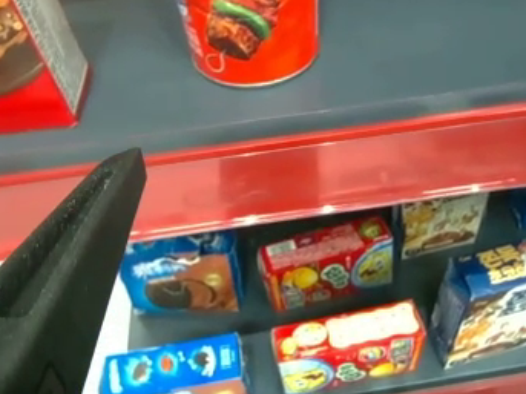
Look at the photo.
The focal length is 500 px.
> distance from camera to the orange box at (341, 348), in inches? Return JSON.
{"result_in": 19.2}
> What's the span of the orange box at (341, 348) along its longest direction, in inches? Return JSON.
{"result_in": 5.8}
